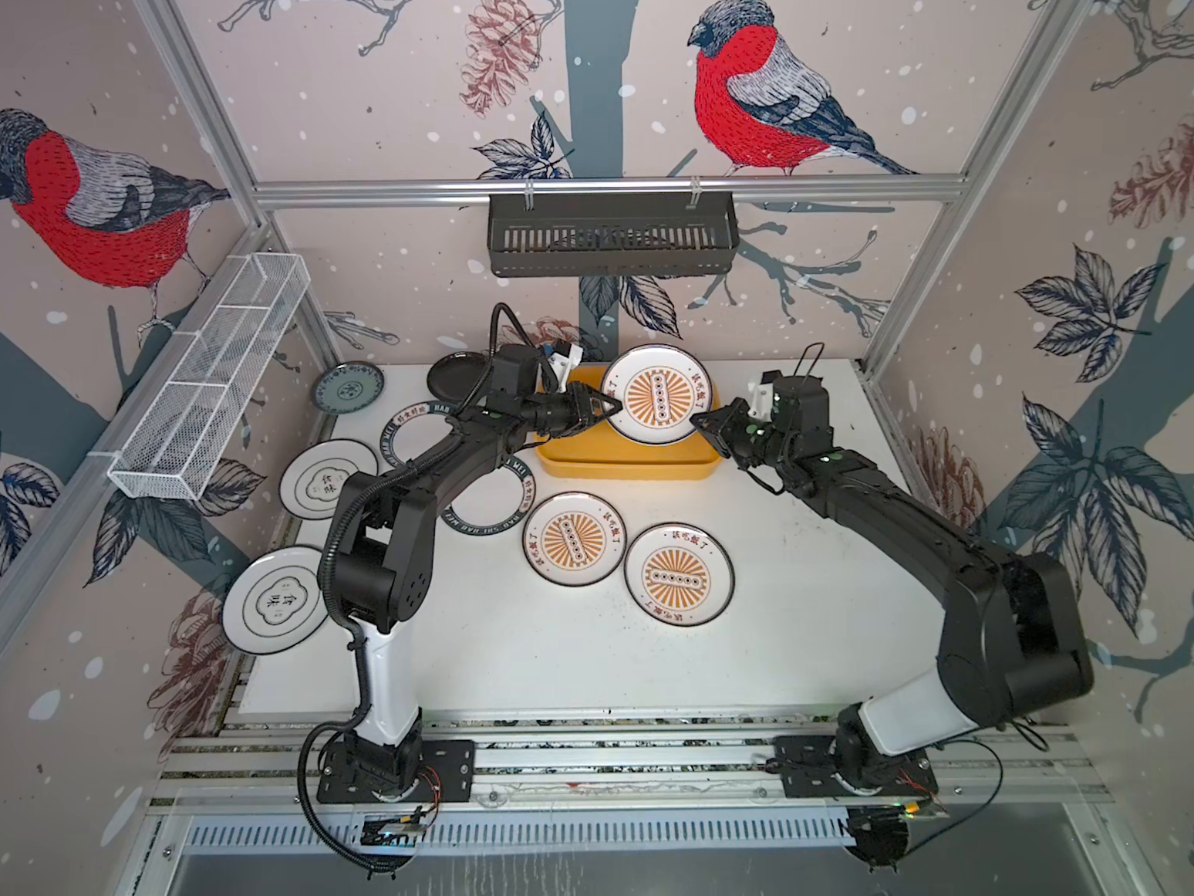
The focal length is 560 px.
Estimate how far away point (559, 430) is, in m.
0.84
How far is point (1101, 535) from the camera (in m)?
0.71
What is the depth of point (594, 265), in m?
0.93
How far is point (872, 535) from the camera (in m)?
0.58
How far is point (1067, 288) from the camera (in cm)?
74.9
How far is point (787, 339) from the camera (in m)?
1.23
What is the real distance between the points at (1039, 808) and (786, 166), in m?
1.00
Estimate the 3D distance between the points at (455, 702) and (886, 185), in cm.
107.1
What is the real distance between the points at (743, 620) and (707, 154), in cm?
76.0
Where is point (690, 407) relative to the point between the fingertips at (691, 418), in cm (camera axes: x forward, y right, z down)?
0.7, 0.0, -1.7
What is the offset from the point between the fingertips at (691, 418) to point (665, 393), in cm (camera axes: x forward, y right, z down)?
2.7, -3.7, -4.0
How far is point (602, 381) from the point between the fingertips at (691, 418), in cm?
15.4
